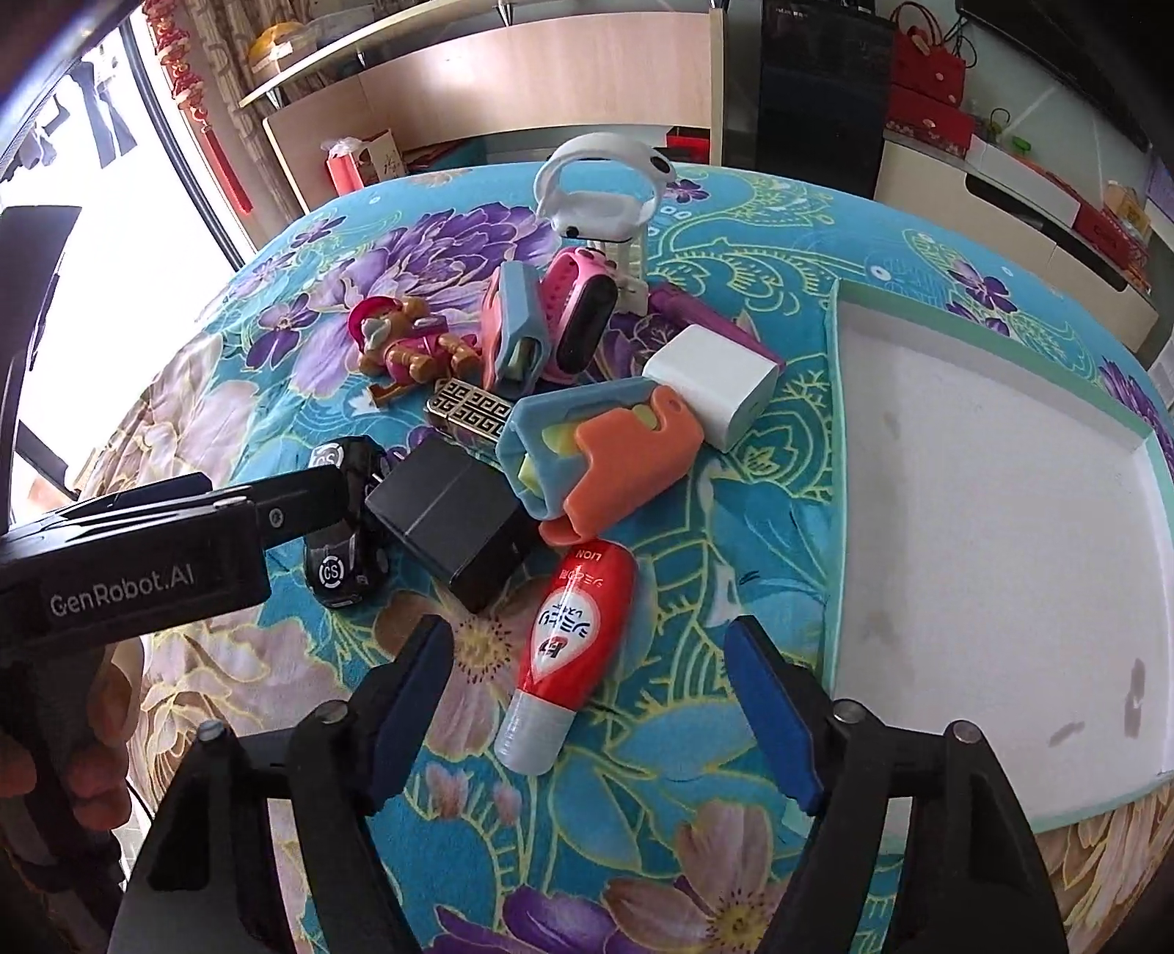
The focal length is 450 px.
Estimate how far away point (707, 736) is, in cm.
12.2
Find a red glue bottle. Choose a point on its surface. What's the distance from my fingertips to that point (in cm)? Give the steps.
Where the fingertips would meet: at (588, 628), depth: about 12.9 cm
Red glue bottle: at (577, 634), depth: about 12.6 cm
Forward = object depth - fingertip depth = 12.6 - 12.9 = -0.3 cm
Right of the fingertips: about -0.3 cm
Down from the fingertips: about 0.1 cm
Straight-line distance = sqrt(forward^2 + right^2 + down^2) = sqrt((-0.3)^2 + (-0.3)^2 + 0.1^2) = 0.4 cm
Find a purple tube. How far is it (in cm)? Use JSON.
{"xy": [674, 303], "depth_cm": 20.9}
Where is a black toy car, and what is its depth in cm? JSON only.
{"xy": [344, 555], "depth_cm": 14.4}
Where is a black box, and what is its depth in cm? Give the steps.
Position in the image: (450, 508)
Opposite edges: (419, 559), (501, 473)
Apparent size = sqrt((501 - 419)^2 + (559 - 473)^2) = 119 px
Physical size: about 3.9 cm
Depth = focal length * physical size / apparent size = 450 * 3.9 / 119 = 14.7 cm
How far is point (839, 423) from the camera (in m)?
0.139
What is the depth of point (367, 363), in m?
0.208
